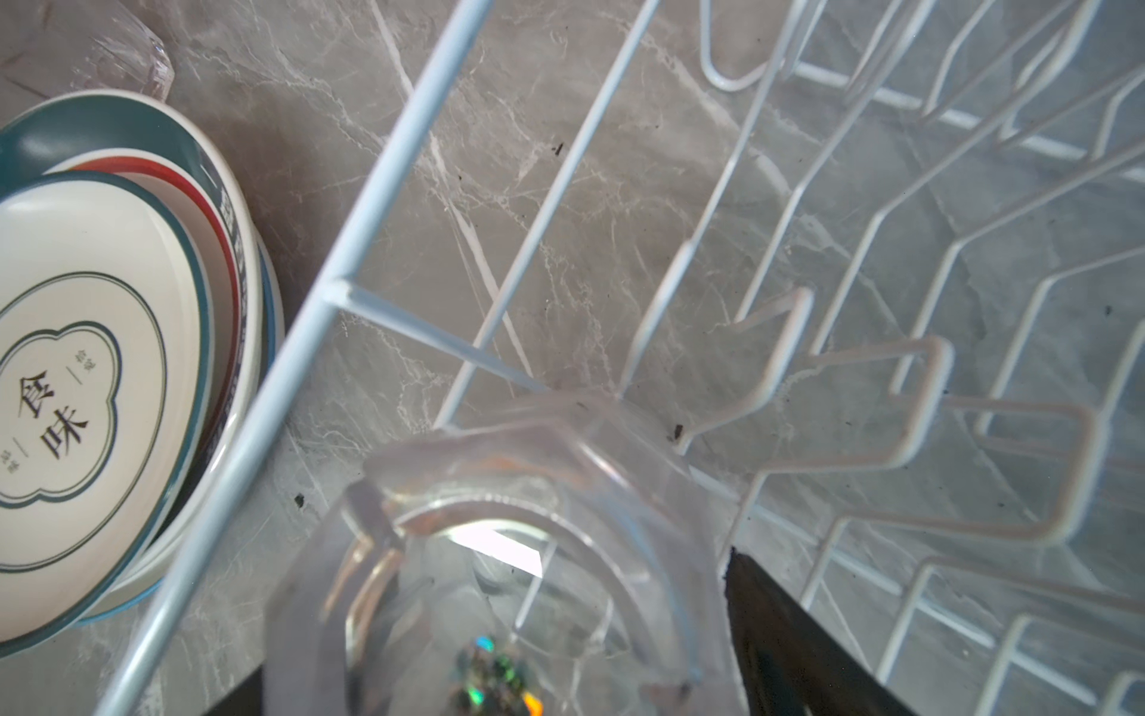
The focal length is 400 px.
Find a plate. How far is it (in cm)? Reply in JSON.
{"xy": [105, 299], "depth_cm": 17.8}
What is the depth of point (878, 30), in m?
0.170
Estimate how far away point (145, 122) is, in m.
0.171
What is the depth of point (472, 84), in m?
0.198
